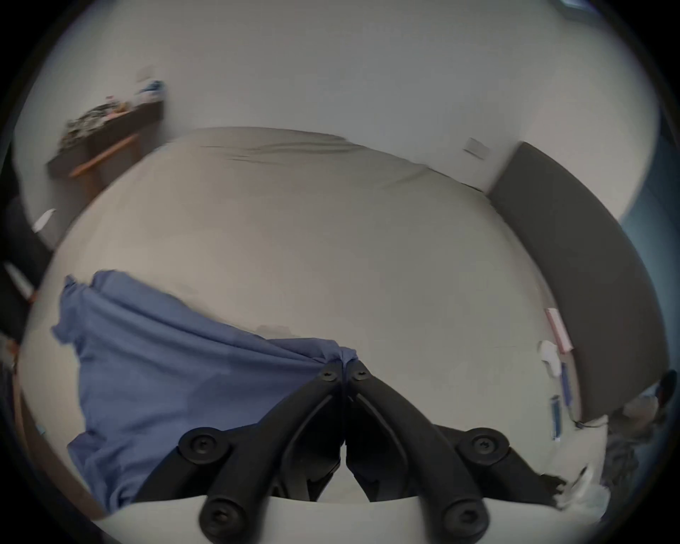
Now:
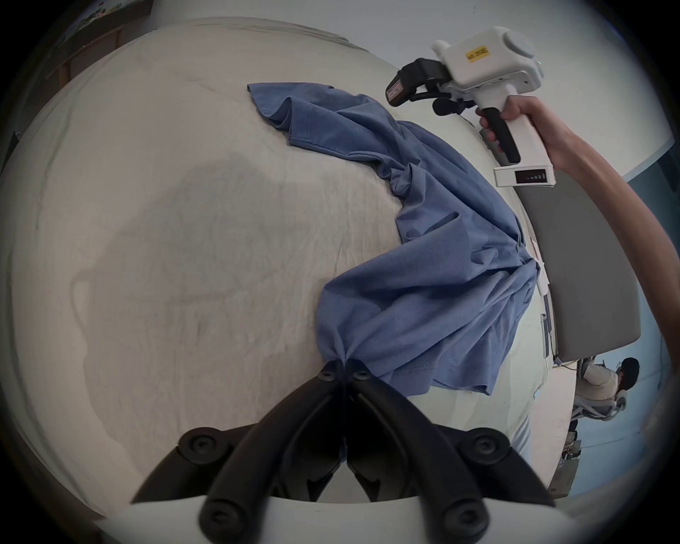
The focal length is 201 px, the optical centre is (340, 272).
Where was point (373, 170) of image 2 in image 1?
hidden
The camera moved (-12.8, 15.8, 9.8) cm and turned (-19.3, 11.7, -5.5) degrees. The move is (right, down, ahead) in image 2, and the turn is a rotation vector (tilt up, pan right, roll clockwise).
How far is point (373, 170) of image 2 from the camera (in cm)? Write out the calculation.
Match in image 1: hidden, so can't triangulate
Depth by eye ≈ 18.2 cm
